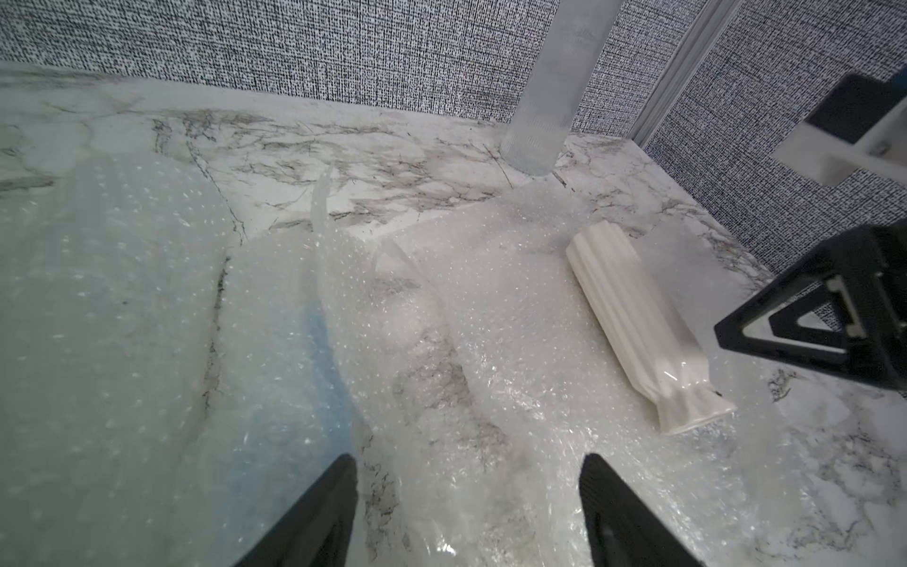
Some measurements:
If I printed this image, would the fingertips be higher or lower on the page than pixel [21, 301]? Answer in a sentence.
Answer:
In the image, the fingertips appear lower than pixel [21, 301].
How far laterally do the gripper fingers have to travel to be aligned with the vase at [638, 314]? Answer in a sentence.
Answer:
To line the gripper up with the vase at [638, 314], it needs to move 15.1 cm to the right.
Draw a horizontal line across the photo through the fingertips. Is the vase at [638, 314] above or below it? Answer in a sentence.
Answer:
In the photo, the vase at [638, 314] is above the fingertips.
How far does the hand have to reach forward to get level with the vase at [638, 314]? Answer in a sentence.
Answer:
Counting only the direction the gripper points, the vase at [638, 314] is ahead of the jaw tips by 17.3 cm.
